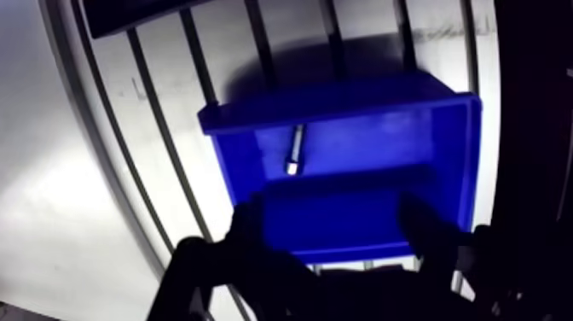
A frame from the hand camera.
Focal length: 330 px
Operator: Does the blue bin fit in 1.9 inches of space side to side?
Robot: No
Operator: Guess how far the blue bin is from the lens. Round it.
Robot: 9 inches
